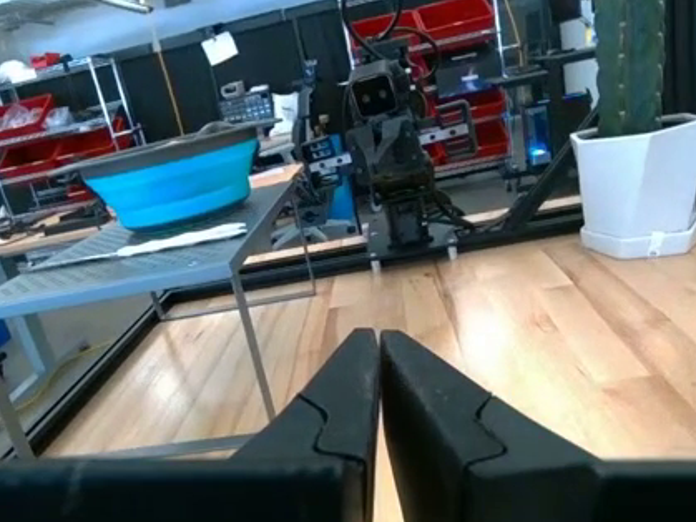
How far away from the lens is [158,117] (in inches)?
177.86

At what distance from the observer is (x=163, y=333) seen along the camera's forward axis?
2.263ft

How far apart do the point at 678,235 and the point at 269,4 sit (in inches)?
175.33

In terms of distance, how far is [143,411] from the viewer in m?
0.507

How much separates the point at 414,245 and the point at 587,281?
24.0 cm

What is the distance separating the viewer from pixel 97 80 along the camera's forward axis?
4.385 metres

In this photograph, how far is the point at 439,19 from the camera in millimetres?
3634

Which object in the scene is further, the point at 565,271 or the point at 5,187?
the point at 5,187

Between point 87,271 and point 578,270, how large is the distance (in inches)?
20.17

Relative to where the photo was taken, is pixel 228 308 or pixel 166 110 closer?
pixel 228 308

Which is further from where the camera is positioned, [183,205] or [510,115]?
[510,115]

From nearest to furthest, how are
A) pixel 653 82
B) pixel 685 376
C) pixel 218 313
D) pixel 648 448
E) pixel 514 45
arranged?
pixel 648 448
pixel 685 376
pixel 653 82
pixel 218 313
pixel 514 45

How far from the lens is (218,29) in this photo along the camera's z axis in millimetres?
4360

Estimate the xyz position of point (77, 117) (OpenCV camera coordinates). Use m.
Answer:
(-2.291, -1.213, 4.453)

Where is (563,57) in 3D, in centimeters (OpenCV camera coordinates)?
(138.2, -130.6, 349.3)

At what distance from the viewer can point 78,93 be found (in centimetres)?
449.7

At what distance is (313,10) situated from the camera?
4.202 m

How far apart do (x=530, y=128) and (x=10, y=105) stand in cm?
421.0

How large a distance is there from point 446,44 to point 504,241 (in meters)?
3.282

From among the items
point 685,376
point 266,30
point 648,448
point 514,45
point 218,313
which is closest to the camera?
point 648,448

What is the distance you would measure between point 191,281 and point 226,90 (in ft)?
14.156

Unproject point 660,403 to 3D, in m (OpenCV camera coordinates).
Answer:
(0.217, 0.099, 0.378)

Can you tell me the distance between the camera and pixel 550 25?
12.070 feet
